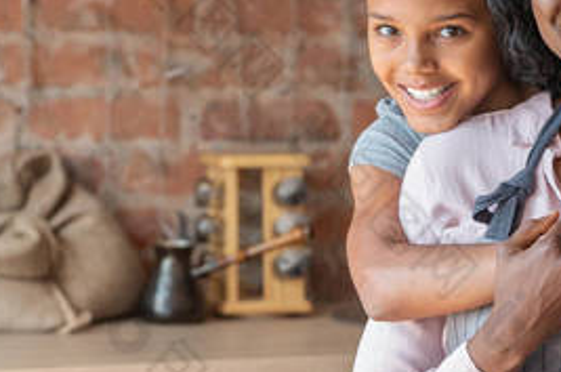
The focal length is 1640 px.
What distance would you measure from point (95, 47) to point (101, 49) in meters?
0.01

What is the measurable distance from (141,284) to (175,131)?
1.16ft

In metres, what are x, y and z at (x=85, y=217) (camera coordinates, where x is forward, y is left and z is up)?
(3.31, 0.39, -0.06)

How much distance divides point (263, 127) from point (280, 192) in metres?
0.22

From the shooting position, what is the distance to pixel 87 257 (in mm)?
3240

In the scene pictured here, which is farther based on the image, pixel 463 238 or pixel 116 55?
pixel 116 55

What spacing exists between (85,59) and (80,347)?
2.42ft

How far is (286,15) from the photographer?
11.6ft

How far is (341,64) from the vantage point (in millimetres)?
3551

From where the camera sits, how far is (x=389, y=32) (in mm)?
2037

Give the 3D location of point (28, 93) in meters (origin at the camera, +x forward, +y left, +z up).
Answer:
(3.42, 0.52, 0.19)

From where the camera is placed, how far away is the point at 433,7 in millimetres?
1977

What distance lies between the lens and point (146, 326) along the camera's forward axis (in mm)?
3163

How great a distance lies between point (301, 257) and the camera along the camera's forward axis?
332 centimetres

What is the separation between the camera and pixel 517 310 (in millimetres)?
1591

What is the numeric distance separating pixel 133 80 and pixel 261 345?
0.74 meters

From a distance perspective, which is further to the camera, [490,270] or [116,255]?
[116,255]

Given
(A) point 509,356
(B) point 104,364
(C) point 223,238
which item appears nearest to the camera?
(A) point 509,356

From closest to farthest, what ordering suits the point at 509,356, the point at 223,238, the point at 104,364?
the point at 509,356 < the point at 104,364 < the point at 223,238

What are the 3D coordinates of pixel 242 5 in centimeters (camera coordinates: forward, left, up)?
(350, 8, 38)

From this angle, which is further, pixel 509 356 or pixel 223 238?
pixel 223 238

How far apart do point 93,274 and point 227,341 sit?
1.12 feet

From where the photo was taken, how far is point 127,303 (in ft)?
10.7
